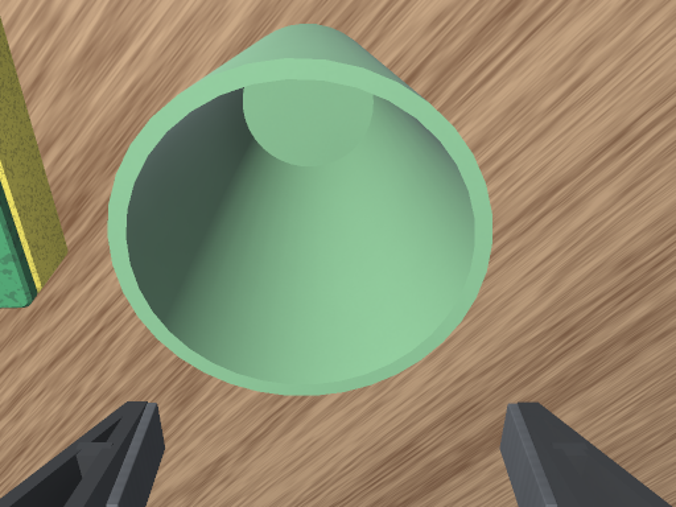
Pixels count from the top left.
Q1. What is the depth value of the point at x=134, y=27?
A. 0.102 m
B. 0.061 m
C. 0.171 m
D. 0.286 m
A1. C

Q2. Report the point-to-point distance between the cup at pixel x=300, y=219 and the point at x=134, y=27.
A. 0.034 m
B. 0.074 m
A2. B

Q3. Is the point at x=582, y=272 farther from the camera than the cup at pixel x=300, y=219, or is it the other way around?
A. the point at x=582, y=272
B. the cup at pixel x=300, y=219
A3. A

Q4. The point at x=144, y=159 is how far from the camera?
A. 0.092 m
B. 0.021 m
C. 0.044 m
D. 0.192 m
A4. A

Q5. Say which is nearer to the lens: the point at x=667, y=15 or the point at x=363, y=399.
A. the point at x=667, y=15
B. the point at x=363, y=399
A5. A

